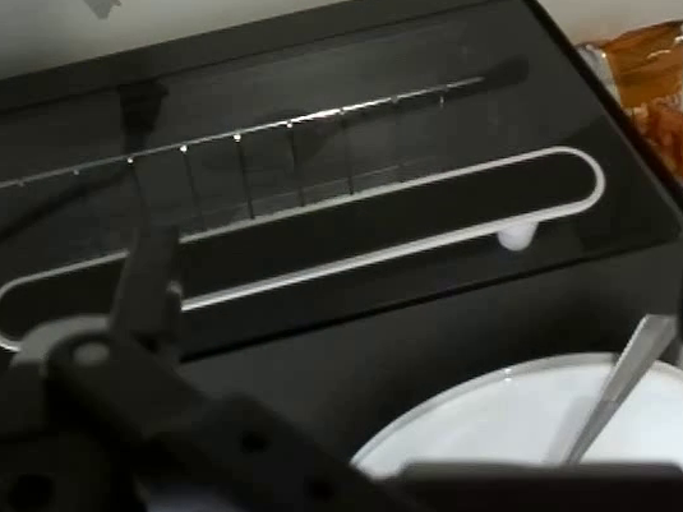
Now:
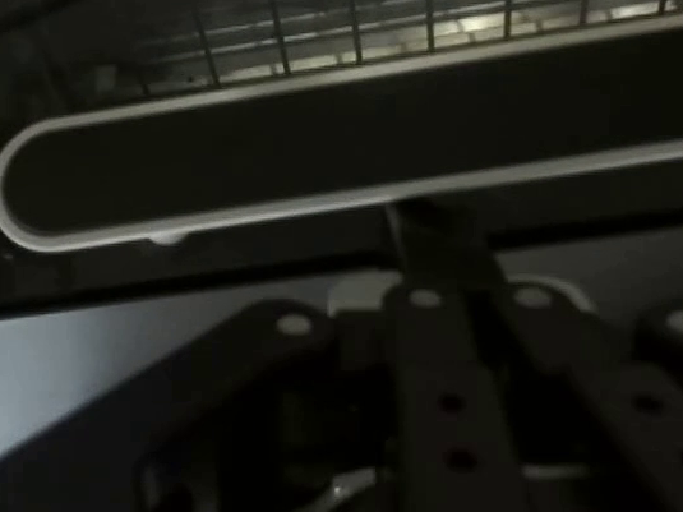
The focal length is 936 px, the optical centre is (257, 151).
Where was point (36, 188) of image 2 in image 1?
[14, 315]
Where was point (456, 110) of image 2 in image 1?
[246, 252]
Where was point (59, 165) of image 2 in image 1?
[25, 302]
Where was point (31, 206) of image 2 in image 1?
[10, 325]
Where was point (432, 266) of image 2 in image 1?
on the gripper
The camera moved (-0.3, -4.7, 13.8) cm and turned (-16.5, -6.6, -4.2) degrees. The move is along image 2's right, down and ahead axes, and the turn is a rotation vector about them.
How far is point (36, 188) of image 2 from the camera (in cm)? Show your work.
In image 1: (14, 315)
Lens distortion: small
Corrected for the turn = (14, 315) rotated by (16.5, 6.6, 4.2) degrees = (127, 29)
Shift in y = 29 - 188 = -159 px
Pixels from centre = 29 - 151 = -122 px
Depth = (focal length · move down - pixels from centre · move ahead) / shift = (936 · (-4.7) - (-122) · 13.8) / (-159) = (-4399.2 - (-1683.6)) / (-159) = -2715.6 / (-159) = 17.1 cm
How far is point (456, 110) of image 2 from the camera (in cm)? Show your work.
In image 1: (246, 252)
Lens distortion: small
Corrected for the turn = (246, 252) rotated by (16.5, 6.6, 4.2) degrees = (358, -17)
Shift in y = -17 - 110 = -127 px
Pixels from centre = -17 - 151 = -168 px
Depth = (focal length · move down - pixels from centre · move ahead) / shift = (936 · (-4.7) - (-168) · 13.8) / (-127) = (-4399.2 - (-2318.4)) / (-127) = -2080.8 / (-127) = 16.4 cm
